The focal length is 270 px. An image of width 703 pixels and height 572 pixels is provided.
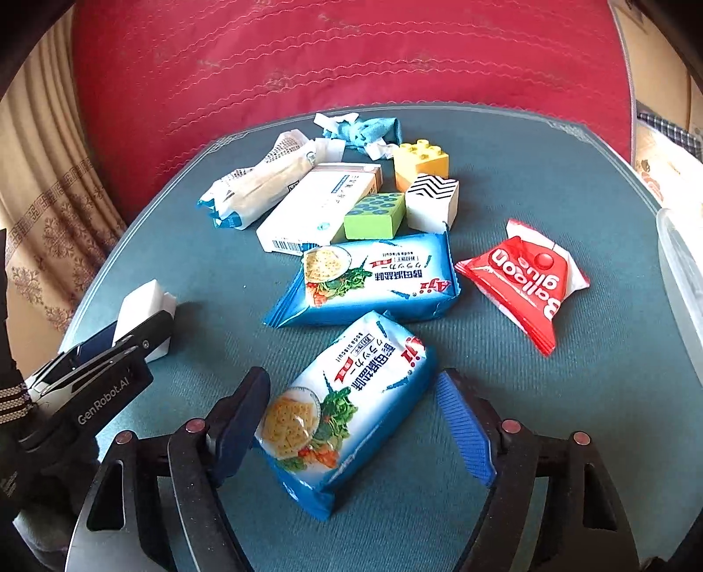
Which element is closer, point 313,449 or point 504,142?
point 313,449

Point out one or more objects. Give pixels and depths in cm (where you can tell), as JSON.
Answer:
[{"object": "red pouch", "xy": [527, 281], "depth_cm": 11.5}, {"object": "white box", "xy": [317, 206], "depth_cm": 18.5}, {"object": "toy blocks", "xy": [421, 185], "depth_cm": 16.5}, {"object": "crumpled wrappers", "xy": [263, 180], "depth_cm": 20.1}, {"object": "clear plastic container", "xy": [678, 273]}, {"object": "desk", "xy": [527, 396], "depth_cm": 10.5}]

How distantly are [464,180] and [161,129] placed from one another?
0.760 metres

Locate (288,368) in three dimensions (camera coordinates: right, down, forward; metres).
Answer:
(-0.034, 0.037, 0.138)

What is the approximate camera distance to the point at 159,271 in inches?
8.63

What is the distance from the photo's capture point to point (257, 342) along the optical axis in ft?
0.497

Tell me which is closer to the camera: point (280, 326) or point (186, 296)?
point (280, 326)

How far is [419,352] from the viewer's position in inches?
4.26

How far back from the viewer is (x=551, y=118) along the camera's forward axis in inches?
12.12

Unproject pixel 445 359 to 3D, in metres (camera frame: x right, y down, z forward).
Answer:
(0.046, 0.030, 0.126)

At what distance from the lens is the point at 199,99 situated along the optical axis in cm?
44.1

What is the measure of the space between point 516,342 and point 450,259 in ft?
0.187

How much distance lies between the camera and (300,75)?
427 millimetres

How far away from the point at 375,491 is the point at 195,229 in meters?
0.281

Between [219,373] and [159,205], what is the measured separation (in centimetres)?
34.1

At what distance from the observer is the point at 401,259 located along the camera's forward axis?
142 millimetres

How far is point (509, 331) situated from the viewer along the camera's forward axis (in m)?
0.127

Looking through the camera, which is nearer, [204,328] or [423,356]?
[423,356]
